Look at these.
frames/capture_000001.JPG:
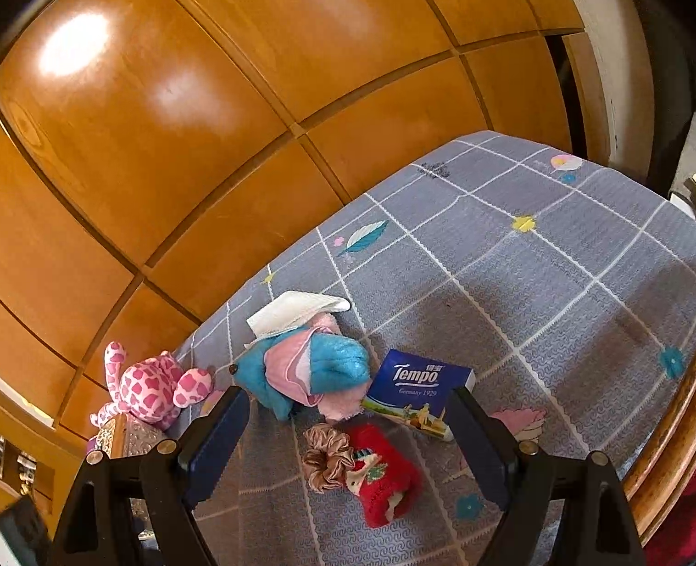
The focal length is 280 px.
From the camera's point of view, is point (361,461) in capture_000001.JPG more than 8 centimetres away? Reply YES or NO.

YES

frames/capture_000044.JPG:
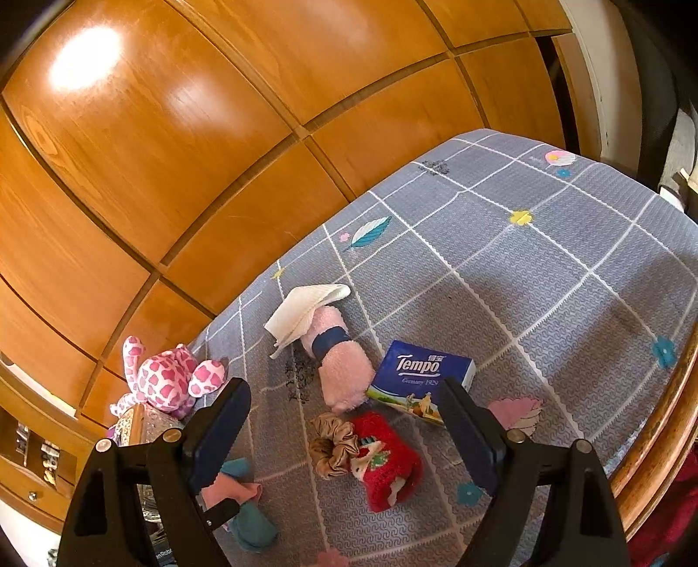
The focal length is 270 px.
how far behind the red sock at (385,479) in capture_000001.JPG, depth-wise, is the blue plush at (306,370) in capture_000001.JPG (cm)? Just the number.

7.3

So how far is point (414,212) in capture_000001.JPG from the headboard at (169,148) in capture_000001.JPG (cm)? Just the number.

40.1

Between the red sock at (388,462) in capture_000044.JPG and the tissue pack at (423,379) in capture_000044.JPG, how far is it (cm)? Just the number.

6.7

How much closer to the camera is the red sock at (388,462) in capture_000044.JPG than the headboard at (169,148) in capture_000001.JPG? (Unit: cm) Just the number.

21.3

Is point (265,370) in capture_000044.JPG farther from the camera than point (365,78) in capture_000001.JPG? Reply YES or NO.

NO

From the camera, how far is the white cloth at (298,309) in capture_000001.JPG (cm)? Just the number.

32.5

